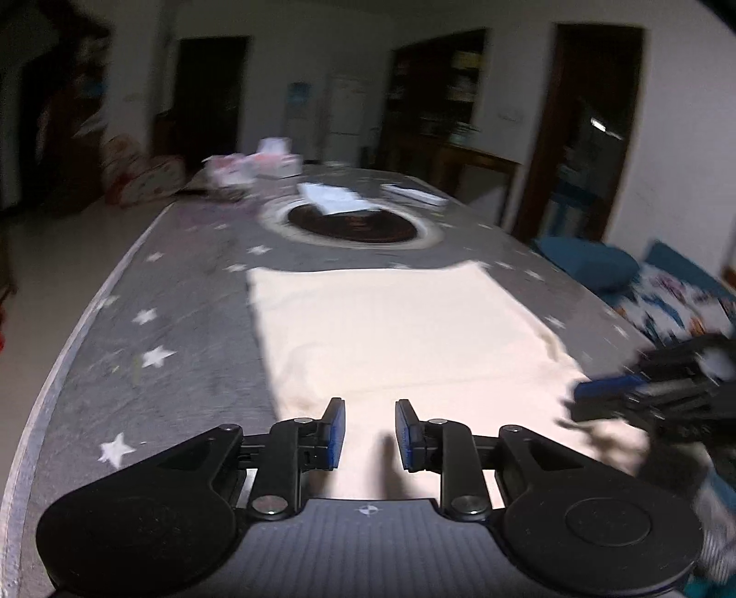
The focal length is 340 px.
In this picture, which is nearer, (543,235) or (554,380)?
(554,380)

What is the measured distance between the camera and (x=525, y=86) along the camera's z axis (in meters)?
2.06

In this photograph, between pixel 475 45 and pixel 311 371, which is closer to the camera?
pixel 311 371

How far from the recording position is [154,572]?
3.4 cm

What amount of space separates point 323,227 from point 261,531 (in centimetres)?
52.2

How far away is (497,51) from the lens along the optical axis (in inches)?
86.38

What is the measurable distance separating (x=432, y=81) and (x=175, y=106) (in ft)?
11.15

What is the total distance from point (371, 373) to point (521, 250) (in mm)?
488

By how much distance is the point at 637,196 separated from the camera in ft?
4.72

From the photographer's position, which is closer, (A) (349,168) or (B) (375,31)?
(A) (349,168)

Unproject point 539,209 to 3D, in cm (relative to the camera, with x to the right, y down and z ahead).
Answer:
(138.4, -92.9, 244.5)

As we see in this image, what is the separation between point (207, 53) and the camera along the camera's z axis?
10.292 ft

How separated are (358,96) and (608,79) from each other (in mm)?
3180

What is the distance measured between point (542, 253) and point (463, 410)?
50.32 inches

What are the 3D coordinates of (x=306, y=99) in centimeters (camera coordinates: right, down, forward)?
(-90.4, -315.5, 400.8)

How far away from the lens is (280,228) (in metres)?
0.50

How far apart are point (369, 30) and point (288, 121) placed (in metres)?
1.90

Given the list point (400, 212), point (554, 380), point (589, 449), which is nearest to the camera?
point (589, 449)

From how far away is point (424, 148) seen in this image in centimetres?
225.0

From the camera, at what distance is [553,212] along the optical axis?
9.070ft

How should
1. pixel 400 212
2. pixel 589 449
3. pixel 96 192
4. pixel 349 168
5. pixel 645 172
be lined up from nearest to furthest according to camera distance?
pixel 589 449 → pixel 400 212 → pixel 349 168 → pixel 645 172 → pixel 96 192

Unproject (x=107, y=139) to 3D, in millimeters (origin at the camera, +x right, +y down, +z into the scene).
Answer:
(-3041, -2135, 2629)

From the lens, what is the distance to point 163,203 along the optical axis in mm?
2645
